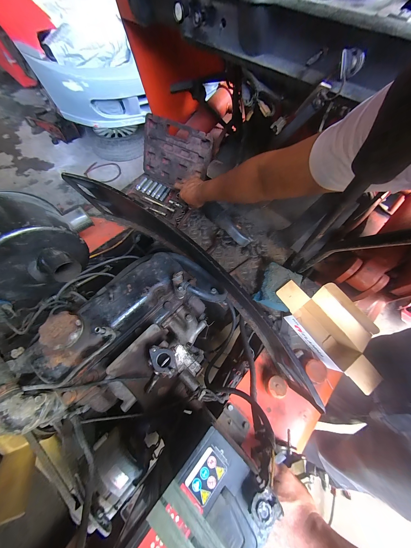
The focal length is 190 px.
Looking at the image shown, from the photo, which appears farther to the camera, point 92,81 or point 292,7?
point 92,81

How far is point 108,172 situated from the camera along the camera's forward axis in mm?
1928

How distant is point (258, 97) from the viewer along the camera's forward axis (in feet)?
1.259

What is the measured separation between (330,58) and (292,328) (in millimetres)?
555

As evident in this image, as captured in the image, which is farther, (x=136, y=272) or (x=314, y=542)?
(x=136, y=272)

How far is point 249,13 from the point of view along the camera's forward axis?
0.928 ft

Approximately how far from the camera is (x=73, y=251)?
1.636ft

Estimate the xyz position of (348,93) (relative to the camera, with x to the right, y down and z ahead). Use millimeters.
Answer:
(216, -273, 283)

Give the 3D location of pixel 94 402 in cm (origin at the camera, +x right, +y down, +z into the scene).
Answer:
(-25.4, 29.5, 42.8)

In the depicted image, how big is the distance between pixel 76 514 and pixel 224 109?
122.3 cm

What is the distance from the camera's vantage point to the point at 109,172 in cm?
193.5

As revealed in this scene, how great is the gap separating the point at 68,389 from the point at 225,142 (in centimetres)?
94.3

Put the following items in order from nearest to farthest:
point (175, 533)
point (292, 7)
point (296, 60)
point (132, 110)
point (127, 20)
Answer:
point (175, 533) < point (292, 7) < point (296, 60) < point (127, 20) < point (132, 110)

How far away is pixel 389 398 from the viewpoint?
0.417 meters

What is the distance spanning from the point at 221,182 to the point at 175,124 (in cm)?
35.4

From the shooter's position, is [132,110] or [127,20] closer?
[127,20]

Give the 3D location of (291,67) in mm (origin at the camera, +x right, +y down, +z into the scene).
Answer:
(143, -343, 310)

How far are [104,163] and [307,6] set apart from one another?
2.293m

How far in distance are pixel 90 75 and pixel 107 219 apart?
117.4 centimetres

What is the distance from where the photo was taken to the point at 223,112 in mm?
771

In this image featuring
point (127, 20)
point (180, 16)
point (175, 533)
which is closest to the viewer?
point (175, 533)

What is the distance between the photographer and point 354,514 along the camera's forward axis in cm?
101.2

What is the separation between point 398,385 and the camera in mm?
417
